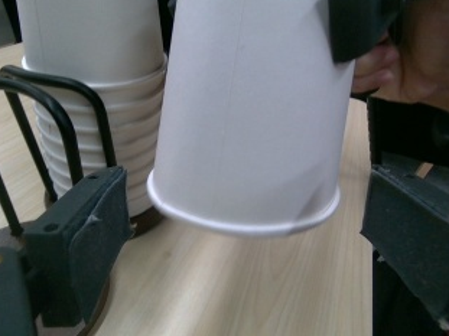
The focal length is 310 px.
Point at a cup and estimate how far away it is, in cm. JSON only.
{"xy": [243, 179], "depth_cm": 10.3}
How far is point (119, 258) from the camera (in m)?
0.232
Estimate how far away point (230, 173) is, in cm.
10.3
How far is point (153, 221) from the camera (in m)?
0.255
